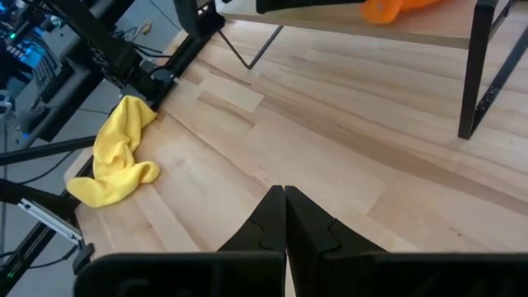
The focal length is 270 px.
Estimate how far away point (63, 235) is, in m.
0.597
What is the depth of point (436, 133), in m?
0.325
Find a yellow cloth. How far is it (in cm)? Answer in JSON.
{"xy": [120, 174], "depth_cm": 58.1}
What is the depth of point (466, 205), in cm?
27.8
